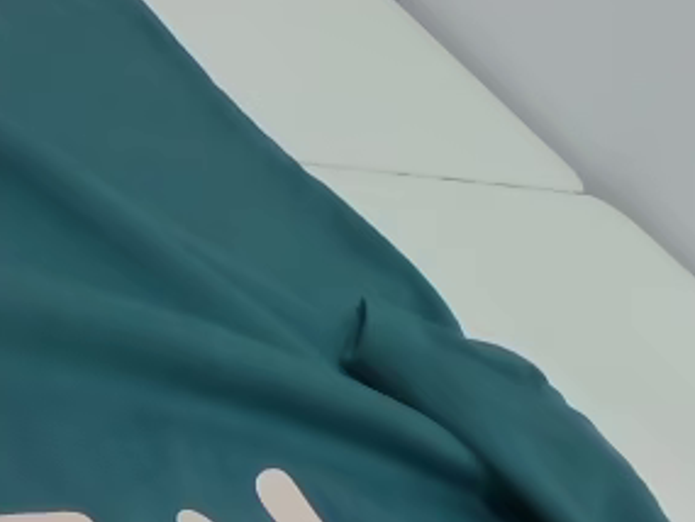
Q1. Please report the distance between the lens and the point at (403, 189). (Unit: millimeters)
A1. Approx. 667 mm.

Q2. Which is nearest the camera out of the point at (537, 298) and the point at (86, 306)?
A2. The point at (86, 306).

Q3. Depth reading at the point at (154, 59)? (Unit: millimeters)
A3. Approx. 593 mm.

